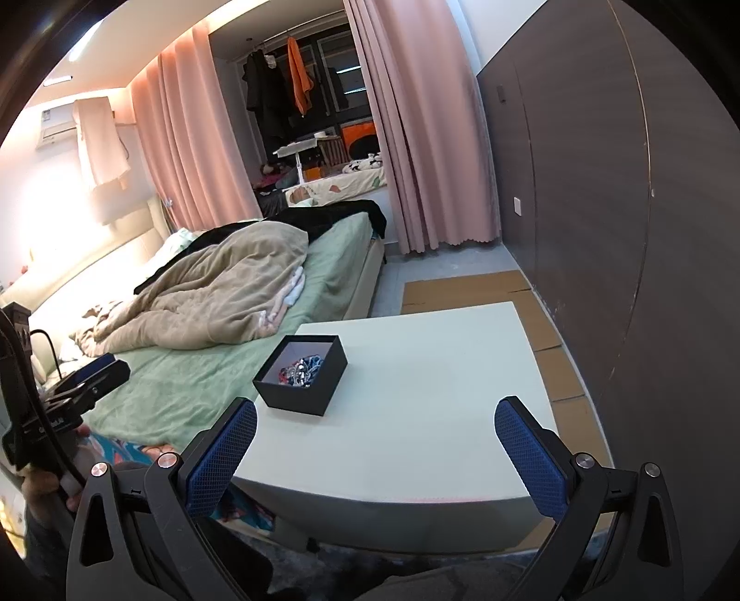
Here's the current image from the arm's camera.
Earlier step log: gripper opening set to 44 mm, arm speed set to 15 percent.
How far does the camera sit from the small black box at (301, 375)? 42 centimetres
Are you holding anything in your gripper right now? No, my gripper is open and there is nothing between its fingers.
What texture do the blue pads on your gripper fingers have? A fine grid-like texture
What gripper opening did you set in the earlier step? I set the gripper opening to 44 mm.
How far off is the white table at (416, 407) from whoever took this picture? 36 centimetres
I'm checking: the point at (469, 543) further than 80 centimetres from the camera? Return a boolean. False
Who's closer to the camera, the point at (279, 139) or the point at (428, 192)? The point at (428, 192)
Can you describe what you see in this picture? A bedroom with an unmade bed, pink curtains and a white table in front of me with an open black box of small shiny items on it.
